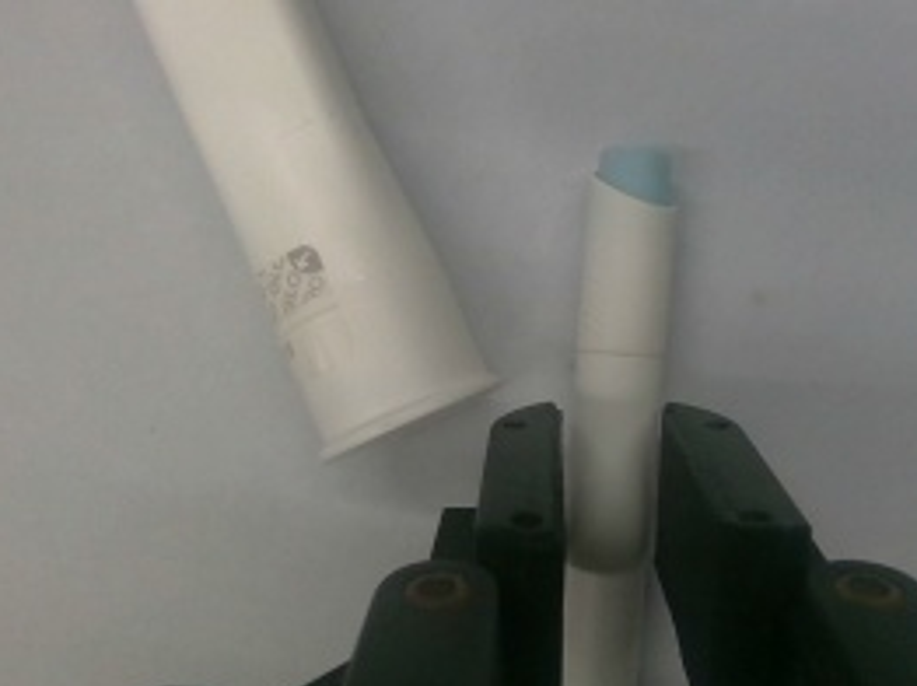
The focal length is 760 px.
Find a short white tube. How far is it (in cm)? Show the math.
Location: (313, 225)
Opposite edges: (236, 228), (387, 165)
Apparent size = √((387 − 236)² + (228 − 165)²) = 164 px
Physical size ≈ 2.1 cm
Distance = focal length × physical size / apparent size = 760 × 2.1 / 164 = 9.7 cm
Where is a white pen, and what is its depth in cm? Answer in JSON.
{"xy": [628, 278], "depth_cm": 9.6}
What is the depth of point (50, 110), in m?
0.12
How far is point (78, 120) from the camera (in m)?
0.12
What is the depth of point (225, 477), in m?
0.12
